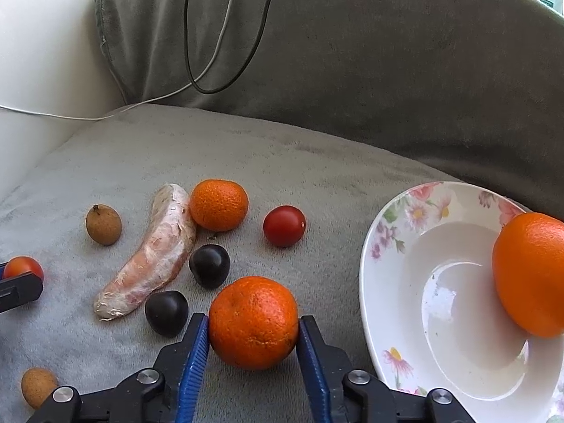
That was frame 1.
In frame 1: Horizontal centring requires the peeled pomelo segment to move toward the right.
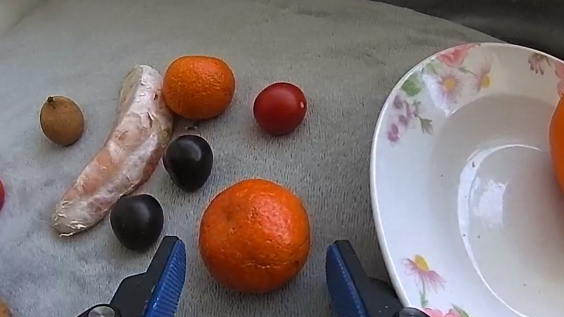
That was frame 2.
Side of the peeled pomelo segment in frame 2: left.
